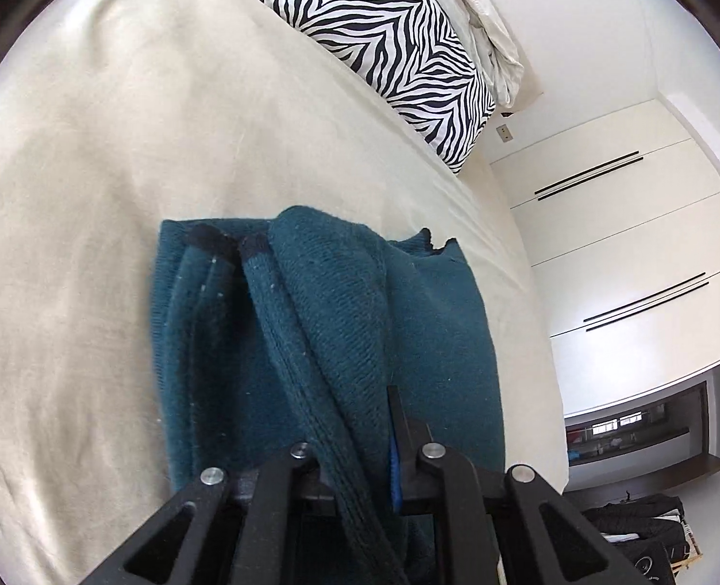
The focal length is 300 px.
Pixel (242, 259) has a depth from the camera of 106 millimetres.
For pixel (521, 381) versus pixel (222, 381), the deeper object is pixel (521, 381).
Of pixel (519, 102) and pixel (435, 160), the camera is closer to pixel (435, 160).
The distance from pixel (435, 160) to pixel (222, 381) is 558 millimetres.
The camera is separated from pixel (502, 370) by 406 millimetres.
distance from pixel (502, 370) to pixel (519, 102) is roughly 2048 millimetres
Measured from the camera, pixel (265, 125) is 191 millimetres away.
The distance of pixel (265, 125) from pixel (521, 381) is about 550 millimetres.
